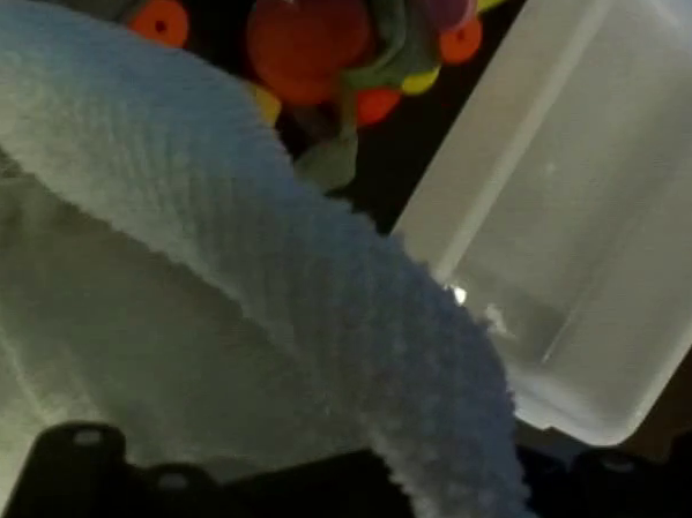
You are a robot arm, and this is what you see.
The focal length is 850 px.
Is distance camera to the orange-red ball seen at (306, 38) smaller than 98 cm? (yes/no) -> Yes.
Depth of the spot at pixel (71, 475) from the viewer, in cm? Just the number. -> 11.4
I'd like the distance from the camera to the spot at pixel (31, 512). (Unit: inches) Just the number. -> 4.1
